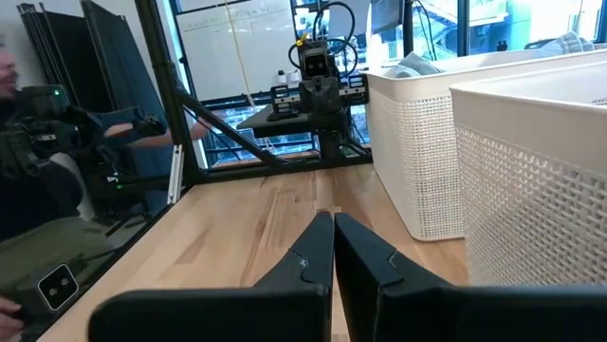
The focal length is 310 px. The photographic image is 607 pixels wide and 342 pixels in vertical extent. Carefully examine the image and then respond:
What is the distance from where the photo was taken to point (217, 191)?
735mm

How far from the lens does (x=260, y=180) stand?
768 millimetres

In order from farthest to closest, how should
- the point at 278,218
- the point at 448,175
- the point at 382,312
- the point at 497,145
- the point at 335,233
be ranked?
the point at 278,218
the point at 448,175
the point at 497,145
the point at 335,233
the point at 382,312

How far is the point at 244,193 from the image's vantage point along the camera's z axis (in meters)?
0.699

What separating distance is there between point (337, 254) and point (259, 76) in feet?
11.996

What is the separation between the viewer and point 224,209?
0.631m

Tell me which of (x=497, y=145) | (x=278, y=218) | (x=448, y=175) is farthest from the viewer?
(x=278, y=218)

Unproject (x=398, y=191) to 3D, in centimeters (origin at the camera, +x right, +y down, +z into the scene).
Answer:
(13.8, 2.8, 48.0)

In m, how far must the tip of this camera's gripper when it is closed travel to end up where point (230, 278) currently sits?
0.342

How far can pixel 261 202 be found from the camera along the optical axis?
0.639m

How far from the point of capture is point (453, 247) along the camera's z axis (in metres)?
0.403

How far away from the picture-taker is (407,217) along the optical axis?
0.447 meters

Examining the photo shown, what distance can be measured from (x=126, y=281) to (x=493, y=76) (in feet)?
1.771

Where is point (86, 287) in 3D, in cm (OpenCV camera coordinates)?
(-30.9, 15.8, 42.4)

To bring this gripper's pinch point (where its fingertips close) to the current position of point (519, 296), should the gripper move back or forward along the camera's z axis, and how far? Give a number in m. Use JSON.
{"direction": "back", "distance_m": 0.073}

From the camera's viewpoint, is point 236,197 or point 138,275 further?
point 236,197

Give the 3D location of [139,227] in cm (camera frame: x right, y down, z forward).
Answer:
(-32.8, 10.4, 59.2)

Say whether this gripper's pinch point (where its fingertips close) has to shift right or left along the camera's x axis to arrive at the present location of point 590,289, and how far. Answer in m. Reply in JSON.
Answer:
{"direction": "right", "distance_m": 0.024}

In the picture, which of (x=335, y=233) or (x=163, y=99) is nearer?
(x=335, y=233)

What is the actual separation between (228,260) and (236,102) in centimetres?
340.6

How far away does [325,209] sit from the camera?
570mm

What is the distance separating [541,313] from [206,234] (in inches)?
21.62

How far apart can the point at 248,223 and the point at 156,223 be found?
0.197 m

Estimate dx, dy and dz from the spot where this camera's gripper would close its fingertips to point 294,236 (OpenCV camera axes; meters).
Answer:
(-0.035, 0.082, 0.385)

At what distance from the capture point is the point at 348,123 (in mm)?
754

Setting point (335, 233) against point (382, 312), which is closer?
point (382, 312)

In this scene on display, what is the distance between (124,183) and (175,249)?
1.476 ft
